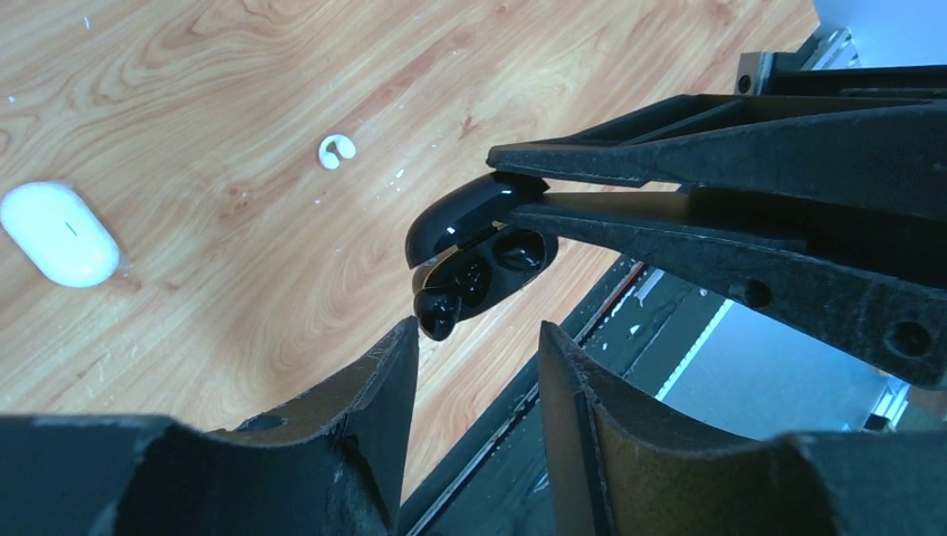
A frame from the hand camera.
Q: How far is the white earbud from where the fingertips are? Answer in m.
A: 0.267 metres
